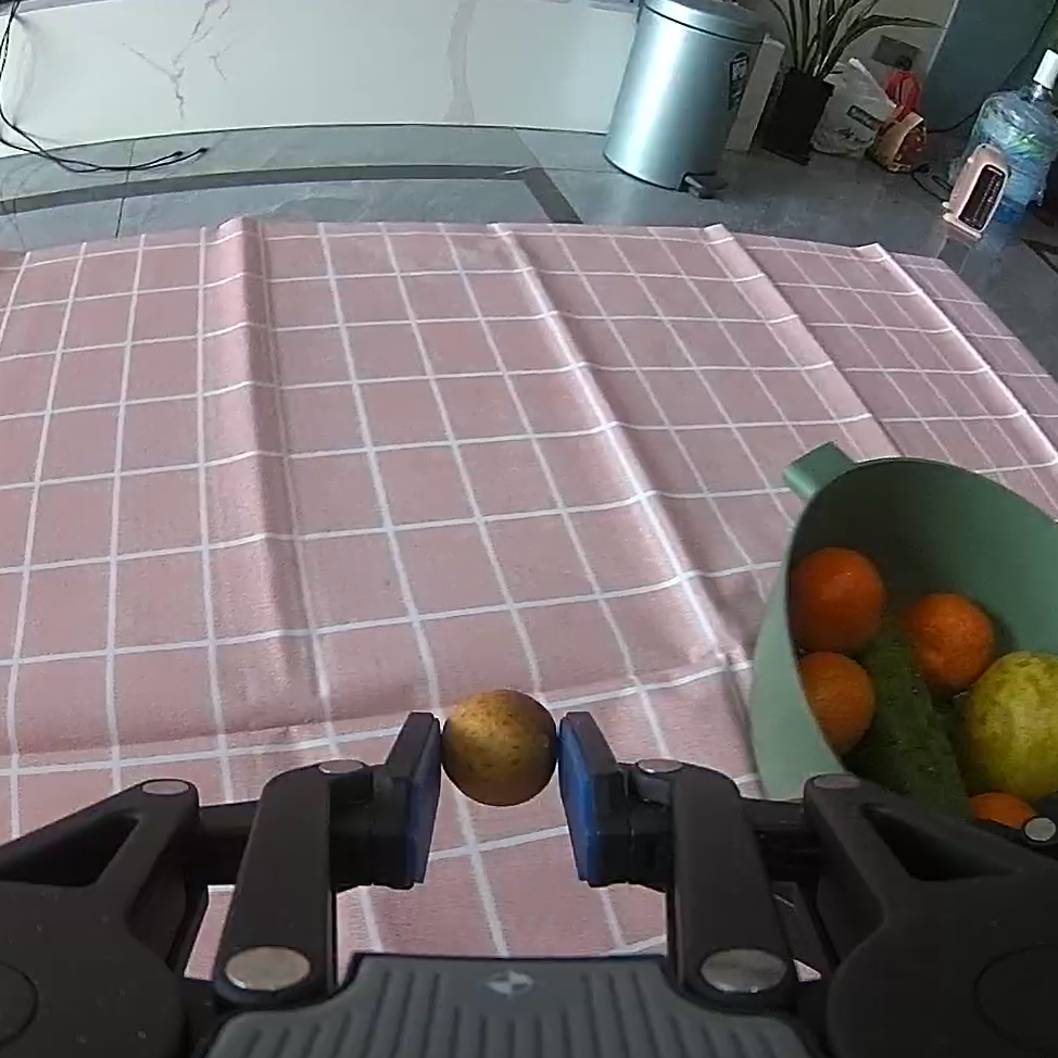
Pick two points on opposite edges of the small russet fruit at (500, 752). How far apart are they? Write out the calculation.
True size ≈ 2.1 cm
Opposite edges: (500, 690), (500, 807)
Apparent size = 807 - 690 = 117 px
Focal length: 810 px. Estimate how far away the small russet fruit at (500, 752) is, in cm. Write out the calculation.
Depth = focal length · true size / apparent size = 810 · 2.1 / 117 = 14.5 cm
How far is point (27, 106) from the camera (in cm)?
118.2
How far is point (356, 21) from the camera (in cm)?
130.0
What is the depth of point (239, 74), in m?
1.310
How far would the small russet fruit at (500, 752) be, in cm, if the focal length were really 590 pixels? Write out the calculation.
Depth = focal length · true size / apparent size = 590 · 2.1 / 117 = 10.6 cm
